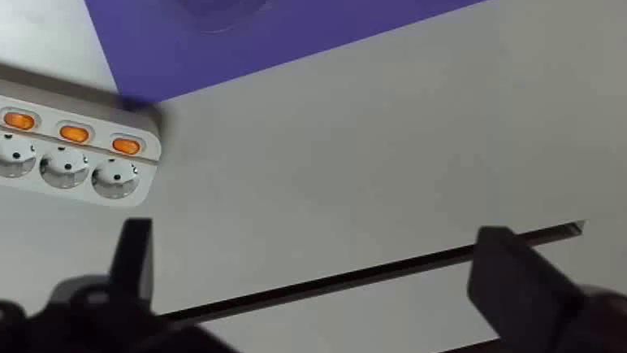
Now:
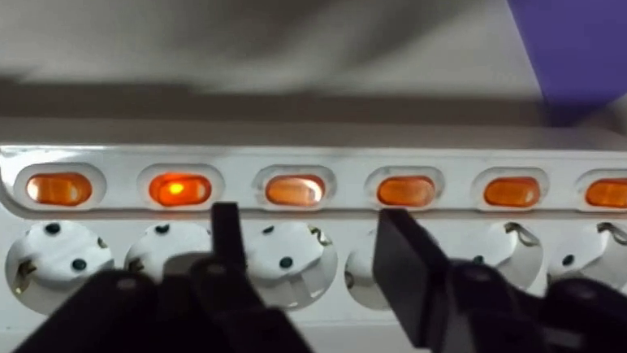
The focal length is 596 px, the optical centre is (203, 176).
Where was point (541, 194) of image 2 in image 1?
[90, 138]
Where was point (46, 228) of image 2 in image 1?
out of view
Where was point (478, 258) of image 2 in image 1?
[70, 165]
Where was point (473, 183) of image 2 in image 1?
[55, 125]
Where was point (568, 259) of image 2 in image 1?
[118, 177]
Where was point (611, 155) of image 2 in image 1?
[127, 128]
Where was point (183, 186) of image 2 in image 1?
out of view
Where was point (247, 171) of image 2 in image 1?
out of view
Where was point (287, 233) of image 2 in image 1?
out of view
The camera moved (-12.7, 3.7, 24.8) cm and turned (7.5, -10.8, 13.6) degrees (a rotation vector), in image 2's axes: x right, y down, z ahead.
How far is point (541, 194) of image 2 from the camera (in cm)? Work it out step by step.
Same point in image 1: (90, 138)
Lens distortion: small
Corrected for the turn = (90, 138) rotated by (-7.5, 10.8, -13.6) degrees = (206, 230)
Parallax in x = 206 - 541 = -335 px
Pixels from centre = 206 - 203 = 3 px
Depth = (focal length * move right - pixels from centre * move ahead) / parallax = (596 * (-12.7) - 3 * 24.8) / (-335) = (-7569.2 - 74.4) / (-335) = -7643.6 / (-335) = 22.8 cm
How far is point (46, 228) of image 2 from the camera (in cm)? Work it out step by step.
Same point in image 1: out of view, so can't triangulate
Depth by eye ≈ 22.6 cm
